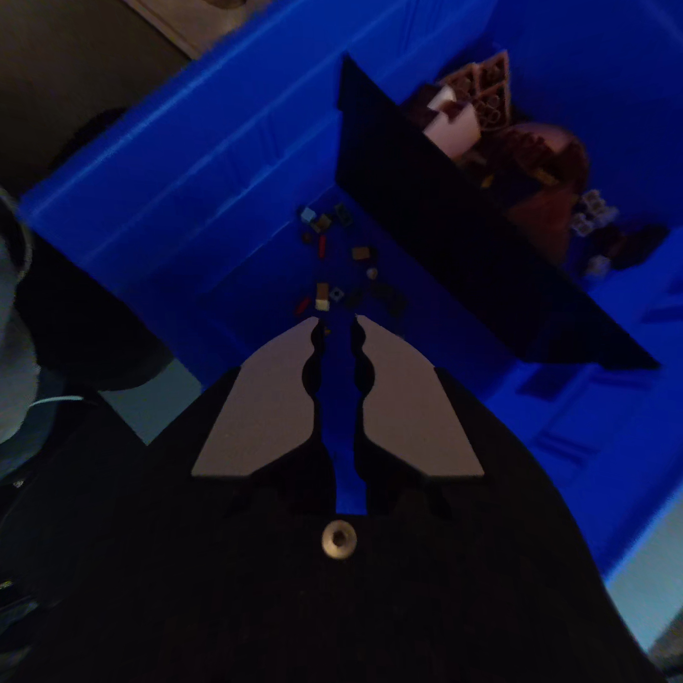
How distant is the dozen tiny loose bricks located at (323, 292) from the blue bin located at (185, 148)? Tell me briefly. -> They're about 0.101 m apart.
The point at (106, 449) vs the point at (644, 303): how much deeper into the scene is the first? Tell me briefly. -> Approximately 0.079 m.
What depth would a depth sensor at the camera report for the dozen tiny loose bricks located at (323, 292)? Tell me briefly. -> Close to 0.186 m.
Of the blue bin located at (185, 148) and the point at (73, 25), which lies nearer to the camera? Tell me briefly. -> the blue bin located at (185, 148)
